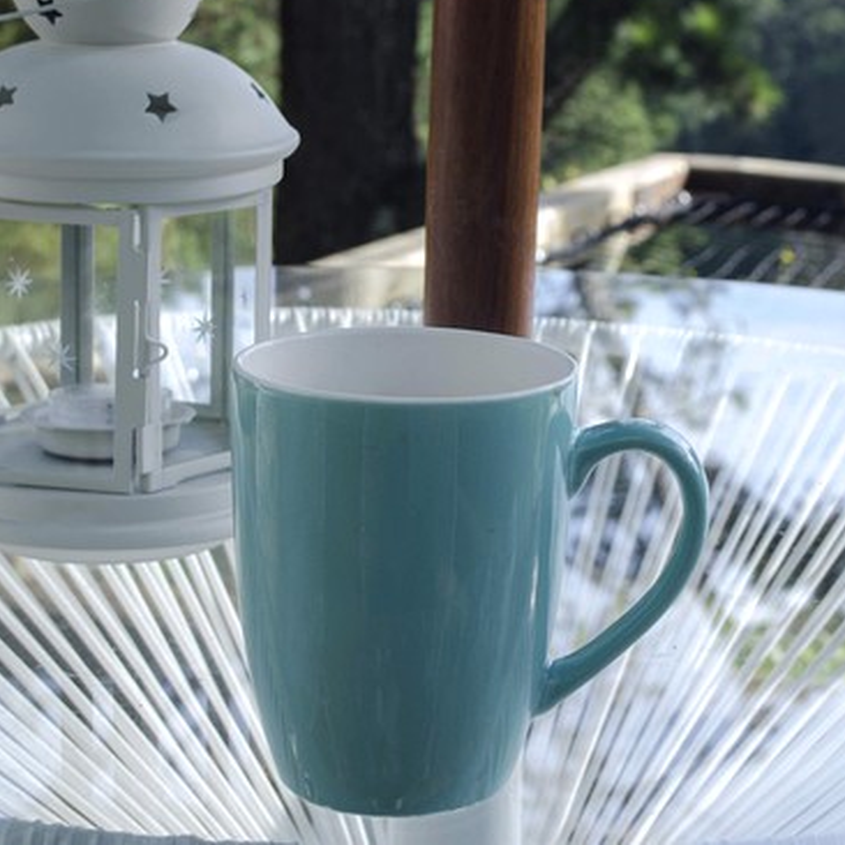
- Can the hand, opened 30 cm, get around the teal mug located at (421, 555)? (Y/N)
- Y
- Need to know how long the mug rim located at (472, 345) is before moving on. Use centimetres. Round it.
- 10 cm
